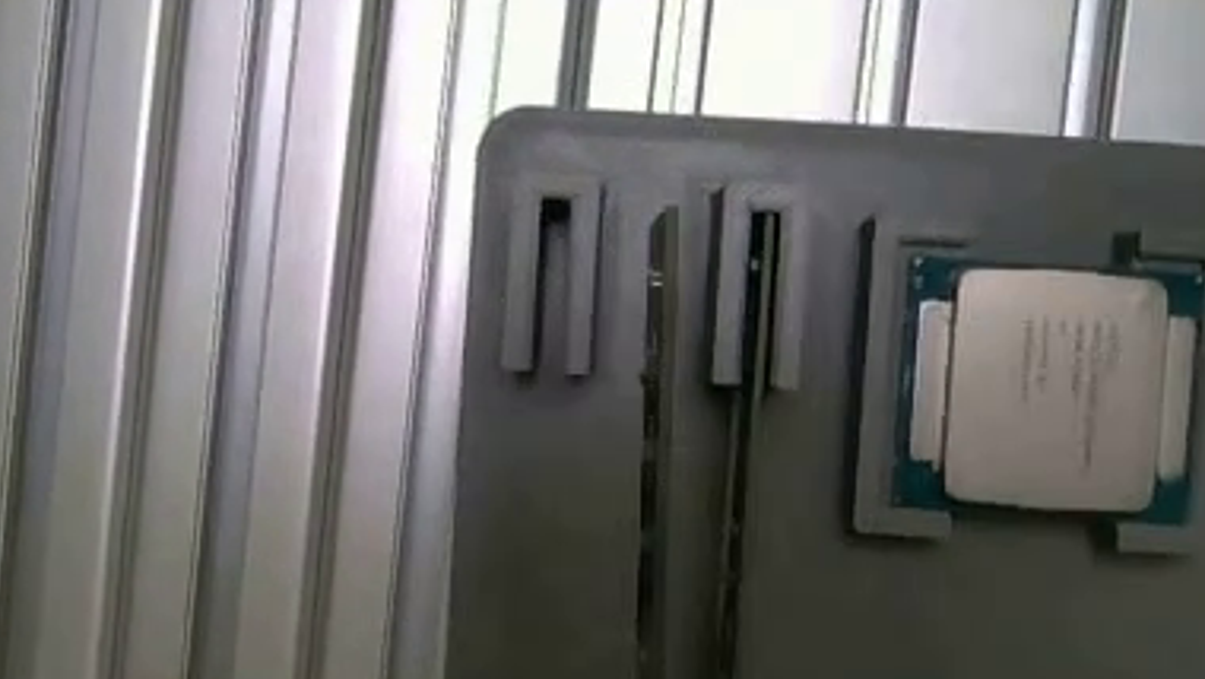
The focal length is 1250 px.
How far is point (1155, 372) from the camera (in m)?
0.219
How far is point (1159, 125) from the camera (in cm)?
23.8
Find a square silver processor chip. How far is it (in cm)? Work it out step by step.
Position in the image: (1057, 350)
Edge pixels: (1040, 509), (1050, 271)
Size in the image = √((1050 − 1040)² + (509 − 271)²) = 238 px
Actual size ≈ 4.2 cm
Distance = focal length × actual size / size in the image = 1250 × 4.2 / 238 = 22.1 cm
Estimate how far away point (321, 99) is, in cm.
24.6
